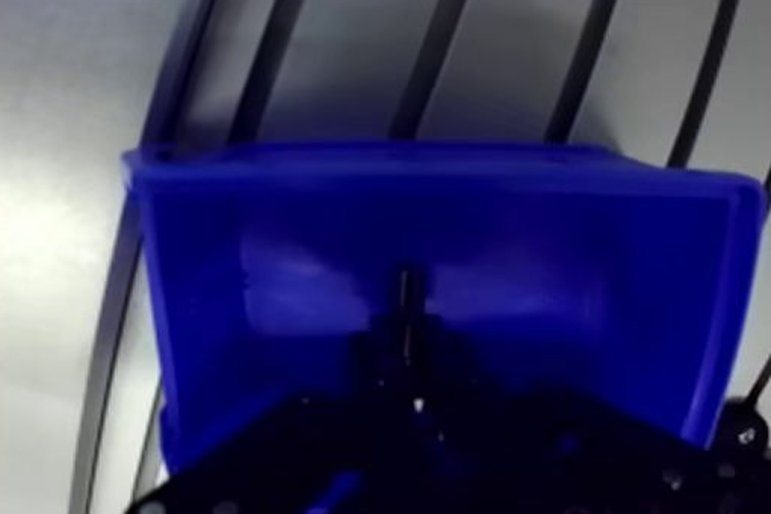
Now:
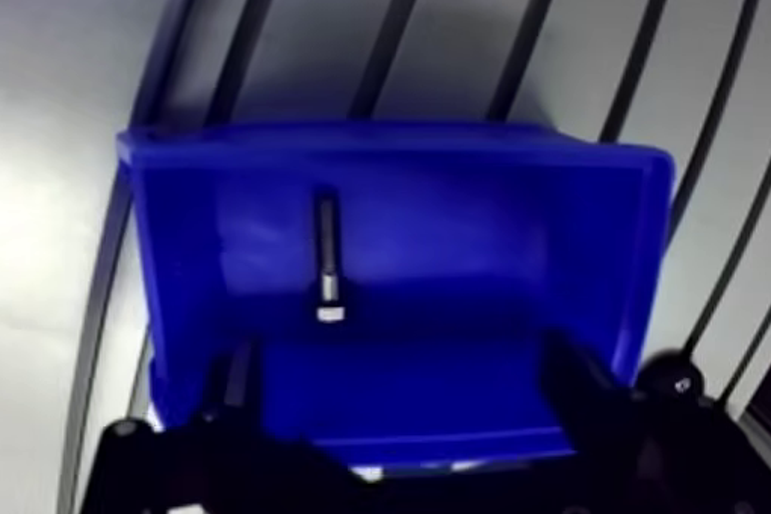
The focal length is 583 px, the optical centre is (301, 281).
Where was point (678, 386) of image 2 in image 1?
[741, 437]
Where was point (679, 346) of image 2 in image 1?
[744, 394]
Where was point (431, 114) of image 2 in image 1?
[483, 134]
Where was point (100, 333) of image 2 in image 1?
[111, 372]
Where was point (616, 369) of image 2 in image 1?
[687, 435]
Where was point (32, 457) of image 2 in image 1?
[37, 499]
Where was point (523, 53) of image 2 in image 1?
[585, 66]
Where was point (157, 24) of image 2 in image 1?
[173, 29]
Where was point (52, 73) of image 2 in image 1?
[56, 84]
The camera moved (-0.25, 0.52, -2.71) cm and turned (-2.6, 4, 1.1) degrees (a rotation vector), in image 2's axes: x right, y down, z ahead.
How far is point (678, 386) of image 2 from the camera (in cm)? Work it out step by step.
Same point in image 1: (741, 437)
Lens distortion: too large to triangulate
Depth ≈ 24.4 cm
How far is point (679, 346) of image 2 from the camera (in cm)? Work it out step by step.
Same point in image 1: (744, 394)
Lens distortion: too large to triangulate
Depth ≈ 24.8 cm
